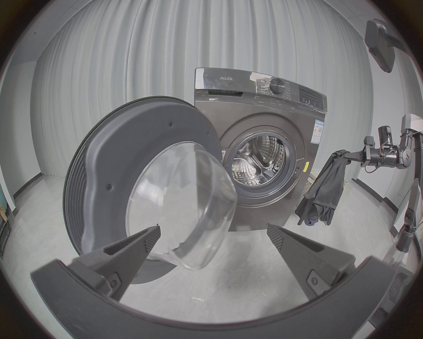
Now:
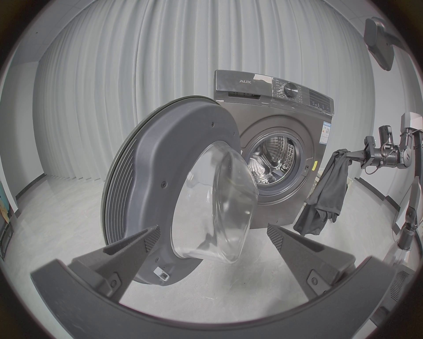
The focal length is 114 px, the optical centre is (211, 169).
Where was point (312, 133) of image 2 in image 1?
[302, 132]
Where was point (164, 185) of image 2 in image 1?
[110, 188]
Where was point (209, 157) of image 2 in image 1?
[168, 159]
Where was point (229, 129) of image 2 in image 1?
[199, 128]
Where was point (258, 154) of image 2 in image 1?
[248, 154]
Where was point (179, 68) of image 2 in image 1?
[169, 68]
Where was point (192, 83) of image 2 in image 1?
[182, 81]
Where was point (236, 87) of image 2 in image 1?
[216, 84]
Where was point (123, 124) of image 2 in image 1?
hidden
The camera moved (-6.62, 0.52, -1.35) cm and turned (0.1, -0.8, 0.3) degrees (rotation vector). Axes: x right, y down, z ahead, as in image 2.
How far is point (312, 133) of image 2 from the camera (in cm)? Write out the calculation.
In image 1: (302, 132)
Lens distortion: too large to triangulate
Depth by eye ~ 40.8 cm
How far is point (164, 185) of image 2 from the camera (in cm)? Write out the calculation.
In image 1: (110, 188)
Lens distortion: too large to triangulate
Depth by eye ~ 12.4 cm
